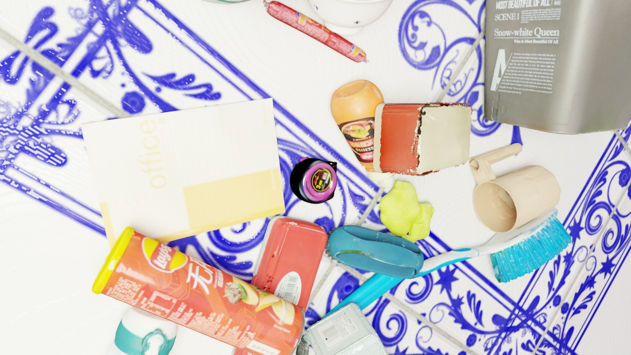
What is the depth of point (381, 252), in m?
0.574
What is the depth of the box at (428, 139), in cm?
57.5
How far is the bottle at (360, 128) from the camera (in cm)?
58.4
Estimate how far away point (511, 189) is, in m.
0.667
